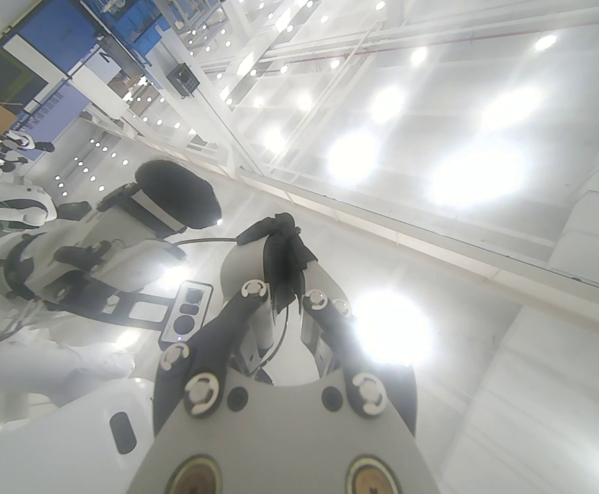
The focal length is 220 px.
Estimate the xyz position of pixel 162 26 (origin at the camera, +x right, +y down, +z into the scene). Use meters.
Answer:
(-1.432, -2.302, 2.172)

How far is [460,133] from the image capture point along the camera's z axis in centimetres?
309.1

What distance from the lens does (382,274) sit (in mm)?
3168

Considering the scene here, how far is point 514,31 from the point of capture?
3.152 meters

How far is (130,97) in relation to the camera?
5.168 metres

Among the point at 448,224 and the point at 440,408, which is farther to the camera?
the point at 448,224

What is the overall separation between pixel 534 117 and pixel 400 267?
2.353 metres

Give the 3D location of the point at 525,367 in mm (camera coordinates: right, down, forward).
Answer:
(1895, 1011, 1949)

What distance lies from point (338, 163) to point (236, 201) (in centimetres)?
240.6

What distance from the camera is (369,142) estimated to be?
3.630m

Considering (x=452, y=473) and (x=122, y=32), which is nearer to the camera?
(x=452, y=473)

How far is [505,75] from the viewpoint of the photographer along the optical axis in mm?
3023

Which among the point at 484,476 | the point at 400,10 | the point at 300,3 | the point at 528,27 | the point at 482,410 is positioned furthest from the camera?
the point at 300,3

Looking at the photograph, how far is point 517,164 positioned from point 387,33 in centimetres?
353.4

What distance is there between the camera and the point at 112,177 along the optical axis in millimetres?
5665

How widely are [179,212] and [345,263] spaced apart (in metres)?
3.368

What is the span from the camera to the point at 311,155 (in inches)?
156.51

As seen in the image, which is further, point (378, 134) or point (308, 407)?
point (378, 134)

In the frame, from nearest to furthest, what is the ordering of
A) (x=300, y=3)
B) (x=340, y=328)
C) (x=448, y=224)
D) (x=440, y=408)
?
(x=340, y=328)
(x=440, y=408)
(x=448, y=224)
(x=300, y=3)

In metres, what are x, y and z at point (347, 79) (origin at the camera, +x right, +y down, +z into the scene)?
(0.927, -3.257, 4.224)

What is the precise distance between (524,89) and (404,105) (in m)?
1.411

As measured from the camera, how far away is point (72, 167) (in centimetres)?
569.5

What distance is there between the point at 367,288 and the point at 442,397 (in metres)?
1.349
